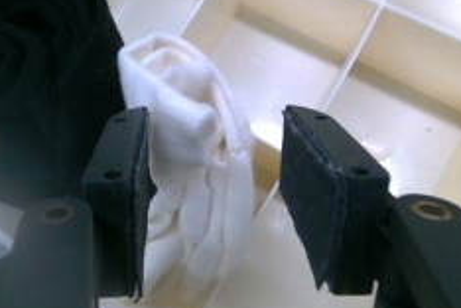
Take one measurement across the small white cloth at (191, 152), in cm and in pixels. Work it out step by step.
True size ≈ 7.7 cm
Edges: (178, 37), (206, 284)
Apparent size = √((206 − 178)² + (284 − 37)²) = 249 px
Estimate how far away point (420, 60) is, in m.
0.164
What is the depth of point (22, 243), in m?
0.061
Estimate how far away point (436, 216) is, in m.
0.067
